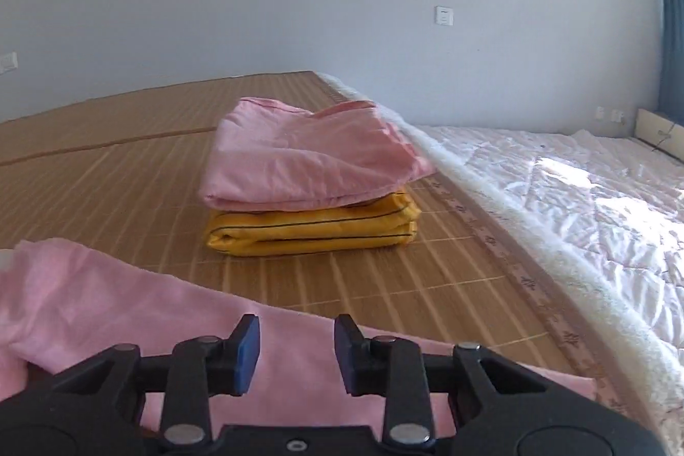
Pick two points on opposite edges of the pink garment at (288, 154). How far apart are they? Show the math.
Physical span: about 16.4 cm
Edge pixels: (210, 154), (417, 154)
Span in the image = 417 - 210 = 207 px
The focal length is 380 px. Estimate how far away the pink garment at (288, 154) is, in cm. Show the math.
Distance from the camera = focal length * physical span / span in the image = 380 * 16.4 / 207 = 30.1 cm
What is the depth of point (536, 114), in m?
1.753
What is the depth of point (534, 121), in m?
1.774
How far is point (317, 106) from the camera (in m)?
0.841
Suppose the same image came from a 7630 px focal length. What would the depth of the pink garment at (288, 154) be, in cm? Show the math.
Distance from the camera = focal length * physical span / span in the image = 7630 * 16.4 / 207 = 604.5 cm
